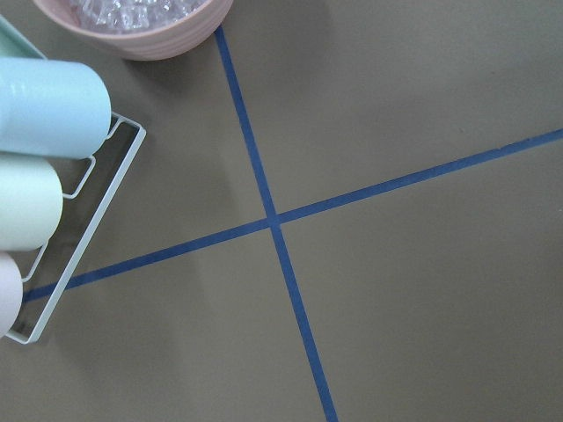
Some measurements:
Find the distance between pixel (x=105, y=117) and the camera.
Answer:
about 32.7 cm
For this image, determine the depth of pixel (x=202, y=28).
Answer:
about 37.0 cm
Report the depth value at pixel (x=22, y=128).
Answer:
about 28.3 cm
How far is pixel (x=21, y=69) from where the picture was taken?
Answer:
about 28.3 cm
